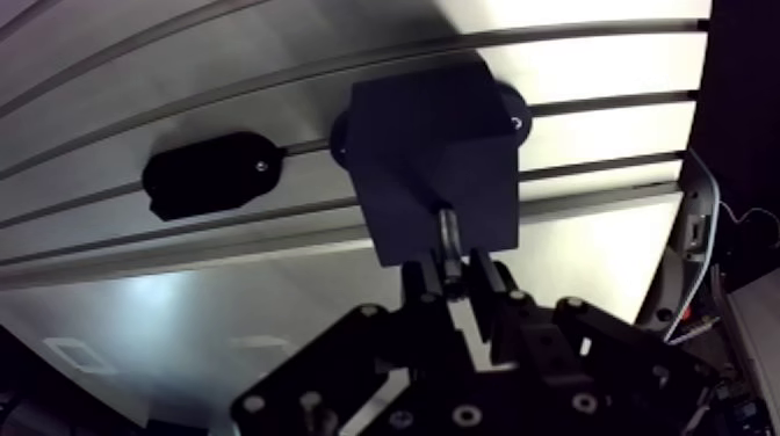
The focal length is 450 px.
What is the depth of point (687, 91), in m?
0.23
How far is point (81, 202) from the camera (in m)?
0.31
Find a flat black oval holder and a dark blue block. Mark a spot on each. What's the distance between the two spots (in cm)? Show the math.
Flat black oval holder: pixel (209, 174), depth: about 26.4 cm
Dark blue block: pixel (432, 162), depth: about 19.0 cm
Gap in the image plane: about 12.7 cm
Depth gap = 26.4 - 19.0 = 7.4 cm
Total distance = sqrt(gap in the image plane^2 + depth gap^2) = sqrt(12.7^2 + 7.4^2) = 14.7 cm
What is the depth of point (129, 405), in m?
0.62
